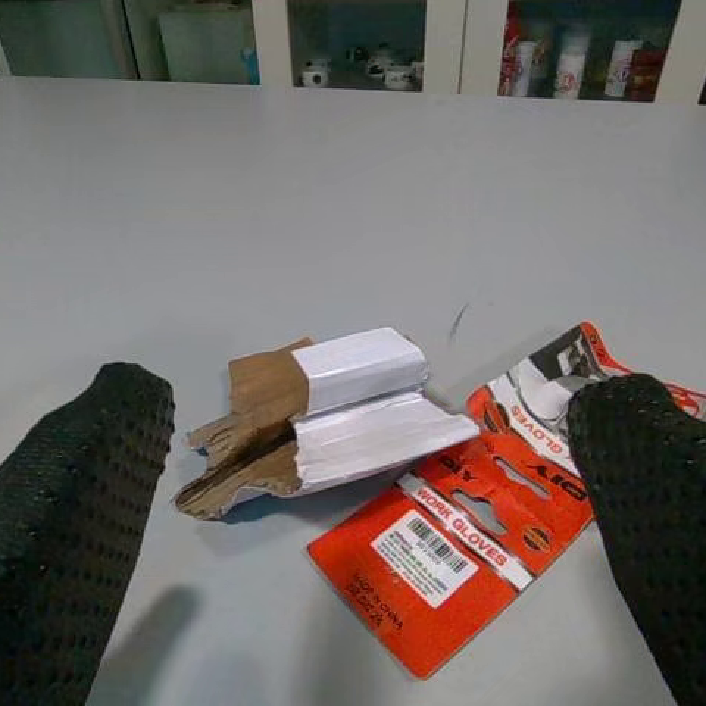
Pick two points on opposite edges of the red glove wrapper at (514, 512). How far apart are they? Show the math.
True size ≈ 5.2 cm
Edges: (453, 447), (556, 558)
Size in the image = √((556 − 453)² + (558 − 447)²) = 151 px
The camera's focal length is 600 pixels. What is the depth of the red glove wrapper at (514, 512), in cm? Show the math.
Distance = focal length × true size / size in the image = 600 × 5.2 / 151 = 20.7 cm
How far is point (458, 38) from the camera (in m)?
0.911
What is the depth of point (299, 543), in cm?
19.9
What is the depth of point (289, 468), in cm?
20.7
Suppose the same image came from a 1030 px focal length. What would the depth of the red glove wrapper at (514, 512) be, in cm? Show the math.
Distance = focal length × true size / size in the image = 1030 × 5.2 / 151 = 35.5 cm
